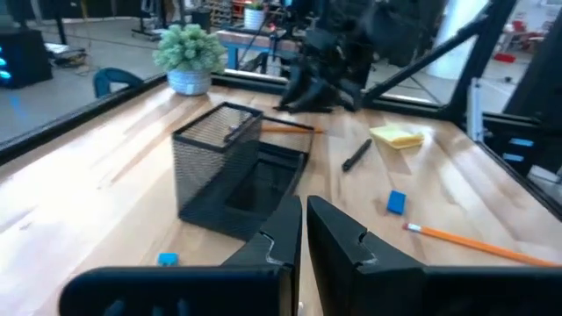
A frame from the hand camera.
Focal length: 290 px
Query: What is the distance between the camera and the surface at (486,120), in metres?
Result: 0.71 m.
Query: At what distance from the camera does the surface at (83,91) appear, in metres?
Result: Its depth is about 2.88 m.
Query: What distance separates the surface at (54,85) from the camera, in metres?
Result: It's 2.93 m away.
